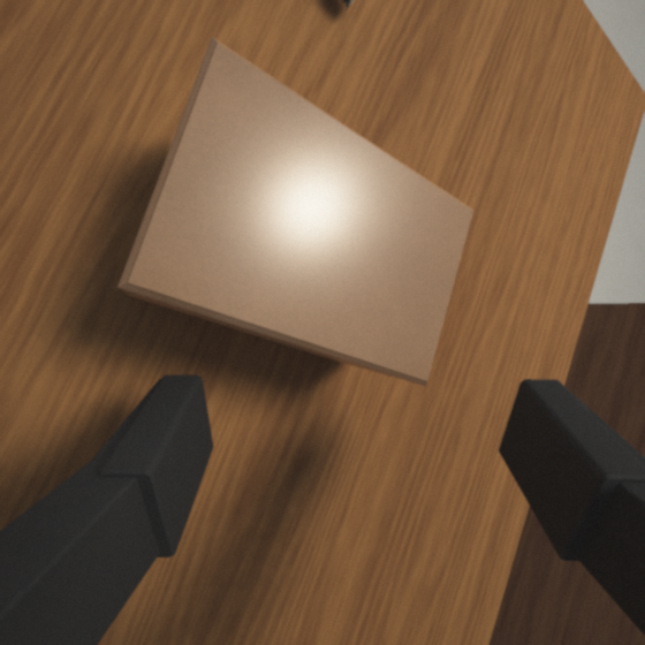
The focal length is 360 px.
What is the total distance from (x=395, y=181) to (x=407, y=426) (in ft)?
0.337

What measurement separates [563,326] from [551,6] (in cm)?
16.6

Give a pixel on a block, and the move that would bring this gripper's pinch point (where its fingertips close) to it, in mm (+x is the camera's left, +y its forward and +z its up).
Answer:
(296, 228), offset (15, -12, 44)

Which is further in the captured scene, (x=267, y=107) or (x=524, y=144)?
(x=524, y=144)

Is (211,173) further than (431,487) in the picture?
No

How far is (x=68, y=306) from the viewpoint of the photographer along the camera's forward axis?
0.098 m

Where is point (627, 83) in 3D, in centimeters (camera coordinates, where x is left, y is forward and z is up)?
(-18.5, 21.7, 14.5)

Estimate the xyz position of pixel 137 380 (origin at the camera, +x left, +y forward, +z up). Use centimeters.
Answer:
(5.5, 10.6, -1.7)

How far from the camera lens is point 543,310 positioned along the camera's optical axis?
189 mm

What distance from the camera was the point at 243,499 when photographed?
12.2 centimetres

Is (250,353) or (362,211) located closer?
(362,211)

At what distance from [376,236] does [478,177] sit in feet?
0.355

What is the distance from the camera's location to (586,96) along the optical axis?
19.9 cm

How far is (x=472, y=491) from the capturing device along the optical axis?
0.559 ft

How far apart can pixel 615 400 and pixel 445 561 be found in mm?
437

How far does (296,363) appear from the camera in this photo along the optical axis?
5.05 inches

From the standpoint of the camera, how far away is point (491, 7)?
0.540 ft

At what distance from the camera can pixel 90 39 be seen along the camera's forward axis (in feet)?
0.322
